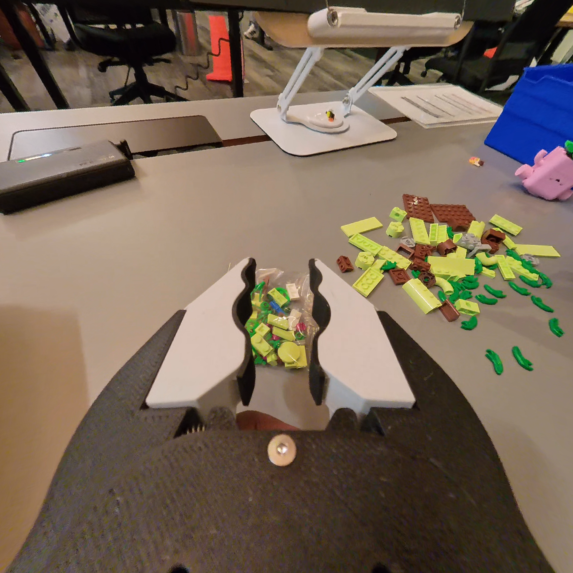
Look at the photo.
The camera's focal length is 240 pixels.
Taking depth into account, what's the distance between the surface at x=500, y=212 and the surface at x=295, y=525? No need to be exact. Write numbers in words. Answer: Forty-two centimetres
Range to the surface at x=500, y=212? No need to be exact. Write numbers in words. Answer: Thirty-two centimetres
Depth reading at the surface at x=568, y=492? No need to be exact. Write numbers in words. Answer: Fifteen centimetres
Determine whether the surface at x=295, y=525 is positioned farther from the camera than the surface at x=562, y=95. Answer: No
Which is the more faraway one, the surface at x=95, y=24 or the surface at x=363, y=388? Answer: The surface at x=95, y=24
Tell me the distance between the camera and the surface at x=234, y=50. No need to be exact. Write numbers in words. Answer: One hundred forty-seven centimetres
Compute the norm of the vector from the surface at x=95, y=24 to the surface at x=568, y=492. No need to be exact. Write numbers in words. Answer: Two hundred sixty-five centimetres
